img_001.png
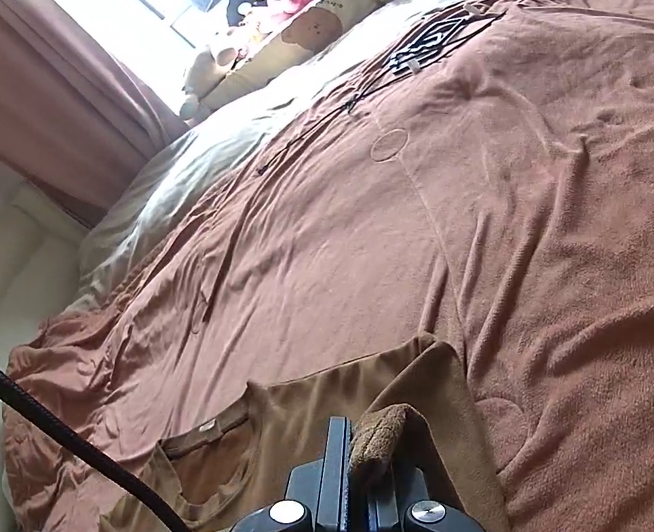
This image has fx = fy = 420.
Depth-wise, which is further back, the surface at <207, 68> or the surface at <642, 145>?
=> the surface at <207, 68>
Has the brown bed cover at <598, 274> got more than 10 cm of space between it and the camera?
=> yes
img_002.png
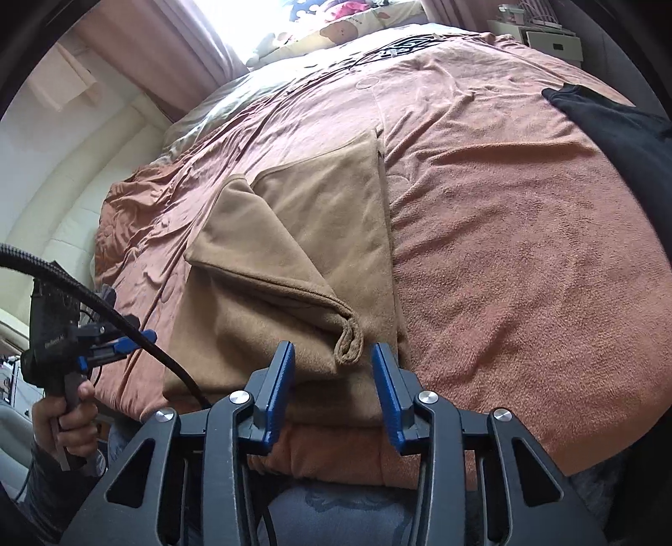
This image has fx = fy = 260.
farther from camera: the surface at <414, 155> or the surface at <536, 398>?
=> the surface at <414, 155>
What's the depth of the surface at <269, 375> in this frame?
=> approx. 9.6 cm
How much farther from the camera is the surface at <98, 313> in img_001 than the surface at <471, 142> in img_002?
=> 83.0 cm
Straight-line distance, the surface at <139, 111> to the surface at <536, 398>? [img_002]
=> approx. 222.6 cm
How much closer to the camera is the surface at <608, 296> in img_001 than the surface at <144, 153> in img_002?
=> 104.1 cm
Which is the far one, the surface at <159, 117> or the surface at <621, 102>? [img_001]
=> the surface at <159, 117>
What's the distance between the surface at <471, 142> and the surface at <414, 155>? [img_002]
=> approx. 6.8 cm
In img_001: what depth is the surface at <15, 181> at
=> approx. 149.6 cm
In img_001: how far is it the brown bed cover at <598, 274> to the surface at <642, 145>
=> approx. 11.3 cm
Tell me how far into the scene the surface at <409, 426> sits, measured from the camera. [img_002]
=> approx. 7.4 cm
